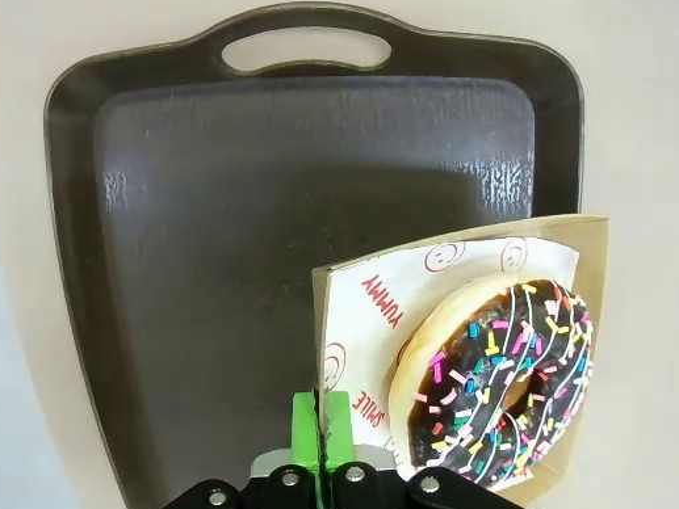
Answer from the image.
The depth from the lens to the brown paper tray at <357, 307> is 144 millimetres.
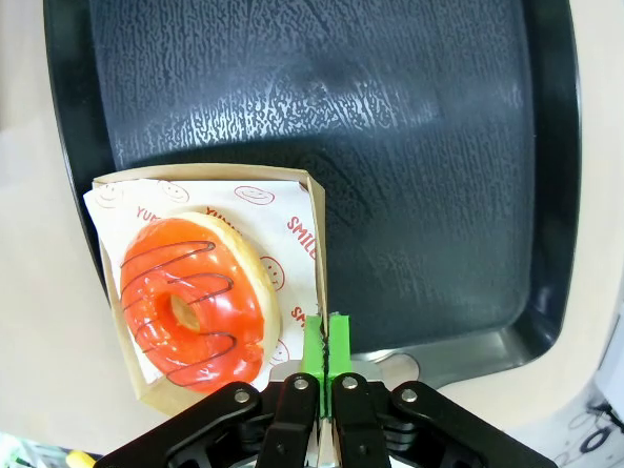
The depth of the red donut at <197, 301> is 158 millimetres.
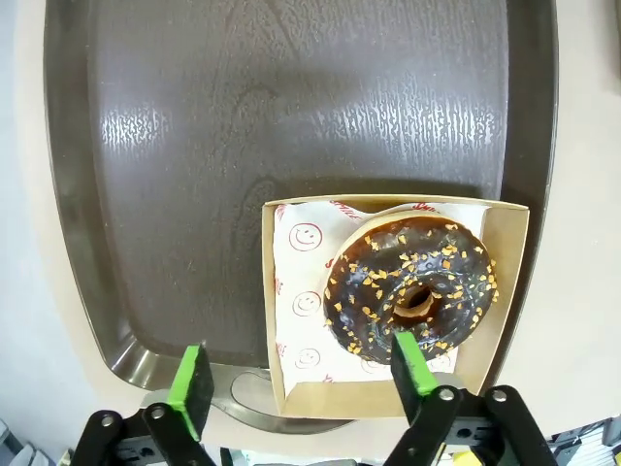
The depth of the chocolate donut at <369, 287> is 163 millimetres.
